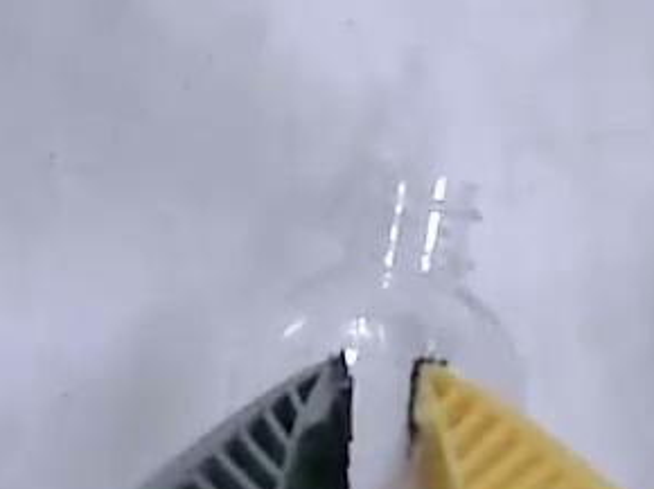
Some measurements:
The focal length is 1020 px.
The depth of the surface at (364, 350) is 16 centimetres.
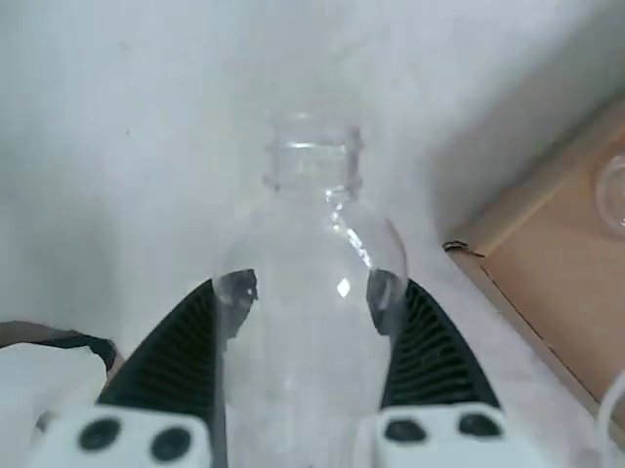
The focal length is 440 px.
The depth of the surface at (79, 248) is 22 centimetres.
